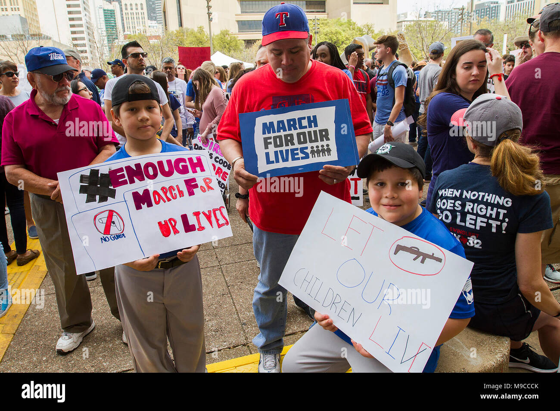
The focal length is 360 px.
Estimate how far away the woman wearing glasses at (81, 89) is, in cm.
494.9
